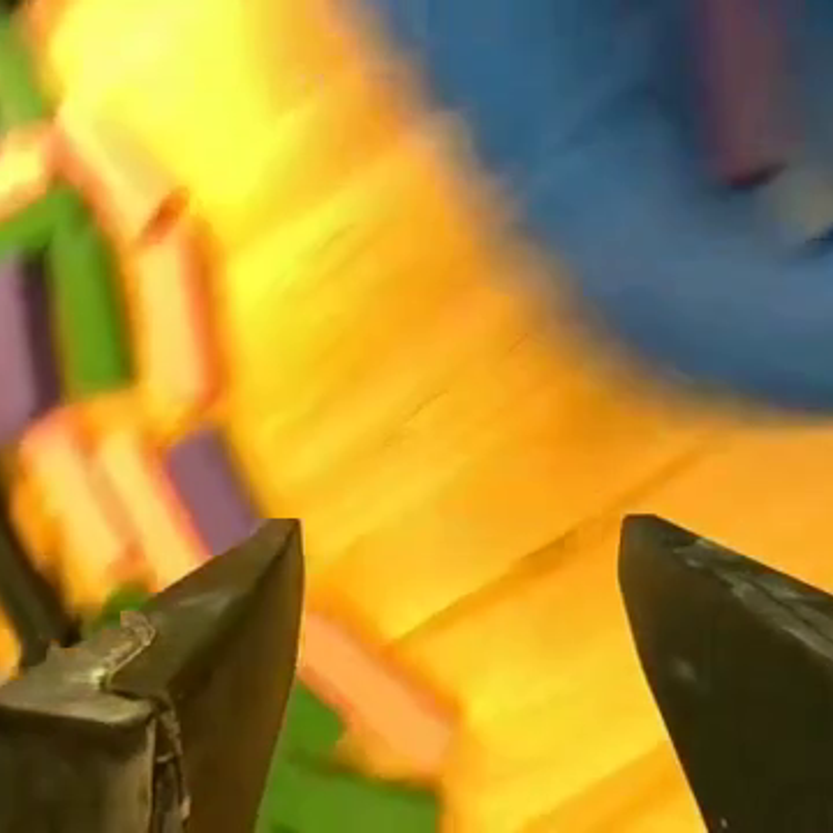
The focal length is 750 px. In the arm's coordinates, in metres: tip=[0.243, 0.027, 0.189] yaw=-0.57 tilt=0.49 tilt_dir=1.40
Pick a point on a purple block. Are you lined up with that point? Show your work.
Purple block: at (5, 320)
Where the gripper would land: (532, 518)
Gap right in the picture: about -0.236 m
Gap up in the picture: about 0.090 m
Picture right, in the arm's axes = (cos(yaw), sin(yaw)) = (cos(-0.57), sin(-0.57)) = (0.842, -0.540)
Picture up, in the arm's axes = (-sin(yaw), cos(yaw)) = (0.540, 0.842)
Move = gap right * picture right + gap up * picture up = -0.236 * (0.842, -0.540) + 0.090 * (0.540, 0.842) = (-0.150, 0.203) m
New position = tip + move = (0.243, 0.027) + (-0.150, 0.203) = (0.093, 0.230) m
Distance to move = sqrt((-0.150)^2 + 0.203^2) = 0.252 m
Lined up (within 0.02 m)? 0.252 >= 0.02, so no
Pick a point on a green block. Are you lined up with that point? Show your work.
Green block: at (82, 257)
Where the gripper would land: (532, 518)
Gap right in the picture: about -0.199 m
Gap up in the picture: about 0.117 m
Picture right, in the arm's axes = (cos(yaw), sin(yaw)) = (cos(-0.57), sin(-0.57)) = (0.842, -0.540)
Picture up, in the arm's axes = (-sin(yaw), cos(yaw)) = (0.540, 0.842)
Move = gap right * picture right + gap up * picture up = -0.199 * (0.842, -0.540) + 0.117 * (0.540, 0.842) = (-0.104, 0.206) m
New position = tip + move = (0.243, 0.027) + (-0.104, 0.206) = (0.139, 0.233) m
Distance to move = sqrt((-0.104)^2 + 0.206^2) = 0.231 m
Lined up (within 0.02 m)? 0.231 >= 0.02, so no
